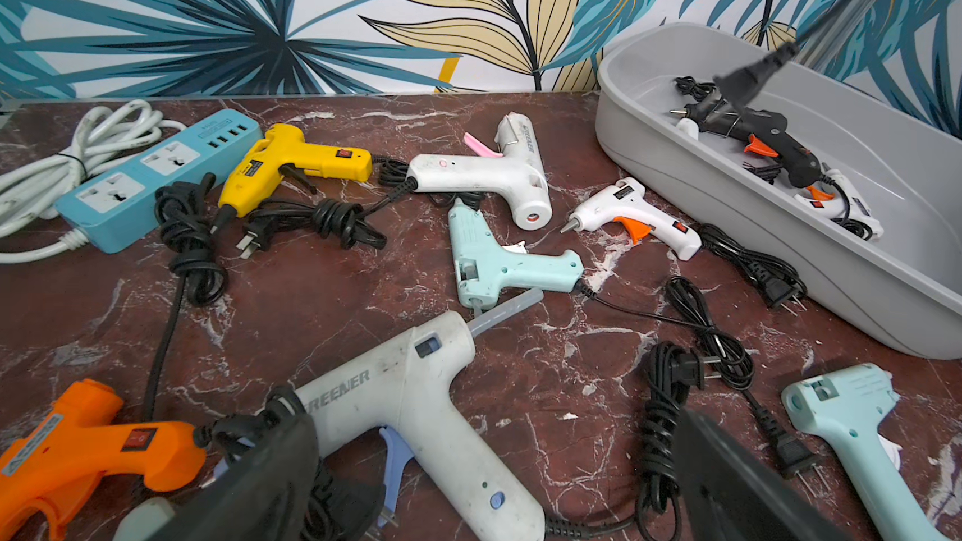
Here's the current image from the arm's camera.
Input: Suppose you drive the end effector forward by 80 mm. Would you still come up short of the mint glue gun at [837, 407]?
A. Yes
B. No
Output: A. Yes
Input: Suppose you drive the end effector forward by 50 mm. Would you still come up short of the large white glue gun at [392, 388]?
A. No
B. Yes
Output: B. Yes
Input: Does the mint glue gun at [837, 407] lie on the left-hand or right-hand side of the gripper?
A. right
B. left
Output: A. right
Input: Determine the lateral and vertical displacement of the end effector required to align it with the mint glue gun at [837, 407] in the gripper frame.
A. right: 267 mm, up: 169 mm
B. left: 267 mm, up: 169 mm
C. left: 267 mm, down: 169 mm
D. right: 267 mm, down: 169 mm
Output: D. right: 267 mm, down: 169 mm
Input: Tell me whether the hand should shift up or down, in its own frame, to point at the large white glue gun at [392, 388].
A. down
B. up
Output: A. down
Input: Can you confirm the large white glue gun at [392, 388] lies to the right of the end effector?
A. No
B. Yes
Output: A. No
